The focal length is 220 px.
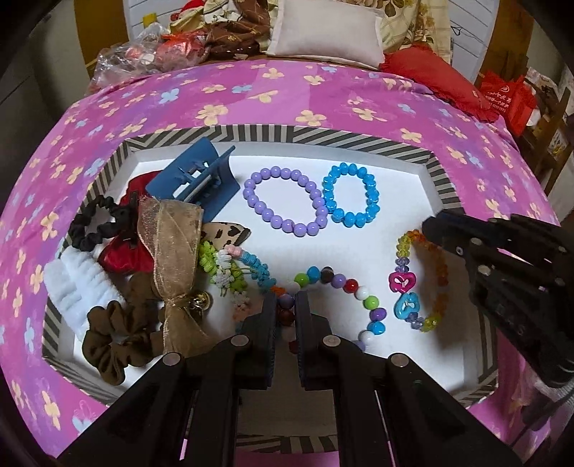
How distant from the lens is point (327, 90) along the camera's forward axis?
289mm

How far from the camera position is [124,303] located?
0.103 m

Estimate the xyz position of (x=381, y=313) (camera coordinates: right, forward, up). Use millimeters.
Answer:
(62, 131, -48)

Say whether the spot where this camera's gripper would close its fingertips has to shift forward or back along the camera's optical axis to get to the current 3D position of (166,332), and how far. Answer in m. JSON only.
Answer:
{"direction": "back", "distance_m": 0.037}

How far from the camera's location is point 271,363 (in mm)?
74

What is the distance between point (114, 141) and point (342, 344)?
1.257 ft

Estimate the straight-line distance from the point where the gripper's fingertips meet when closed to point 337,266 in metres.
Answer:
0.045

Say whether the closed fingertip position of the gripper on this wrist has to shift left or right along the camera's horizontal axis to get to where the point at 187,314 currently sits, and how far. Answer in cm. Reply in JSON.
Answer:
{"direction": "left", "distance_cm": 5.5}

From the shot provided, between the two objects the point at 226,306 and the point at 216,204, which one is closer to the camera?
the point at 226,306

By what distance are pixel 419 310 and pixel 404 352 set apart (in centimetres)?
3.4

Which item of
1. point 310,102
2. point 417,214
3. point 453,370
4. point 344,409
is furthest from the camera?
point 310,102

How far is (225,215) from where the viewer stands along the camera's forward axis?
0.170 m

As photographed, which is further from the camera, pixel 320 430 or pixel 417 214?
pixel 417 214

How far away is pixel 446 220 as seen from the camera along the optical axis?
121 mm

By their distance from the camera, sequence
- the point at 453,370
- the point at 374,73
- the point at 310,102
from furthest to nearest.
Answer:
the point at 374,73, the point at 310,102, the point at 453,370

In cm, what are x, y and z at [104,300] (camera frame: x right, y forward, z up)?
(-11.3, 9.8, -3.7)

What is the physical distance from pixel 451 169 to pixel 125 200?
1.243ft

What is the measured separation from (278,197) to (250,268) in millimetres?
68

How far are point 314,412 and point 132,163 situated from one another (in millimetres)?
281

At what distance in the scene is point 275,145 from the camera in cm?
19.4

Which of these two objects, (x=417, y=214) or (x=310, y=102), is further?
(x=310, y=102)

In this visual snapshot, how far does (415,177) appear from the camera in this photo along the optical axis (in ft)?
0.674

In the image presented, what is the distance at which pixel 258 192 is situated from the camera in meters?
0.182

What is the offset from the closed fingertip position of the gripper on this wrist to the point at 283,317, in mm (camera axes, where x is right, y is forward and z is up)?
(-2, 0, -12)

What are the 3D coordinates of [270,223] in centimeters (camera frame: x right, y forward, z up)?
(-1.2, 16.5, 1.3)

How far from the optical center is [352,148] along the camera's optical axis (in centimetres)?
19.1

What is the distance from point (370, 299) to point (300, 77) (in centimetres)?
39.4
